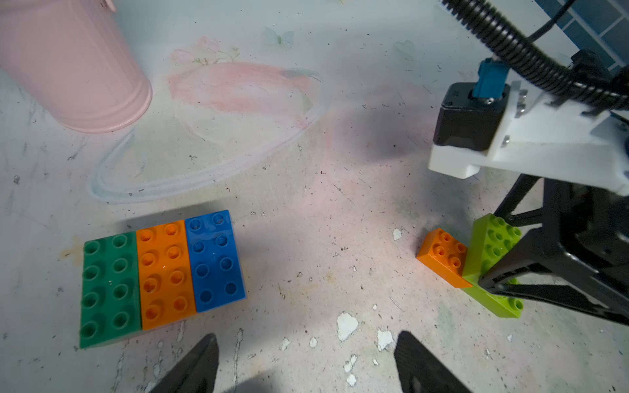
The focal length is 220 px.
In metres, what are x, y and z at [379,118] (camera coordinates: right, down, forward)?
(0.092, -0.109, 0.282)

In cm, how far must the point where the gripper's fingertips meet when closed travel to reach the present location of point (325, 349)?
10.7

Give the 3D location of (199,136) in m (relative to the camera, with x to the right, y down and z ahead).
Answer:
(-0.115, -0.073, 0.234)

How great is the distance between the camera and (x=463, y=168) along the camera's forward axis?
13.5 centimetres

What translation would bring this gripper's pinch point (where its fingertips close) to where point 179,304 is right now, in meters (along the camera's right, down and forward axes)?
(-0.084, 0.007, 0.049)

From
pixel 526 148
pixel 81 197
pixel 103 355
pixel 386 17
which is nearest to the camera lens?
pixel 526 148

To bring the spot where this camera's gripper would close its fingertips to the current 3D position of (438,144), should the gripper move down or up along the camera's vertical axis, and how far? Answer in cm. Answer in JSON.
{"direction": "up", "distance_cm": 8.8}

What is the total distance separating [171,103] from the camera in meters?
0.242

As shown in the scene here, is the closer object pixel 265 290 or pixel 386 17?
pixel 265 290

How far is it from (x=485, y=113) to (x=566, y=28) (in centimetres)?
64.8

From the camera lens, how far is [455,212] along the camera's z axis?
25.0 centimetres

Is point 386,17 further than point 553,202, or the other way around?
point 386,17

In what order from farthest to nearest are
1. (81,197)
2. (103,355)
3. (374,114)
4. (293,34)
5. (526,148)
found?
1. (293,34)
2. (374,114)
3. (81,197)
4. (103,355)
5. (526,148)

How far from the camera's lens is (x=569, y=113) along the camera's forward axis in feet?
0.331

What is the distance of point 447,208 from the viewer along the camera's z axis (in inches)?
9.84

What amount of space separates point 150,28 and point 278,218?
283 mm

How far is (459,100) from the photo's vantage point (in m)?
0.129

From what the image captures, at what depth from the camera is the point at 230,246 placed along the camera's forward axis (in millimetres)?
163

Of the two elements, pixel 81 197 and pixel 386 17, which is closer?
pixel 81 197

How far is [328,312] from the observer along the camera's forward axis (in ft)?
0.635

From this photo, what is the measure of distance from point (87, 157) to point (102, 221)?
0.212 feet

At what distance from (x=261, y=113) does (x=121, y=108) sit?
0.133m

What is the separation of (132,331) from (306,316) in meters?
0.121

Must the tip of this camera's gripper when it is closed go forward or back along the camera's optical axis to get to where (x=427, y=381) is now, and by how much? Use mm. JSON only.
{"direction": "back", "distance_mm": 26}

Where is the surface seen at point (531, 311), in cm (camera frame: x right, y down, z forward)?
(22.8, 9.6, 22.4)

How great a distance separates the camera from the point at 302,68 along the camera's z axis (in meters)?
0.291

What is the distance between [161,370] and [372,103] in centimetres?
33.4
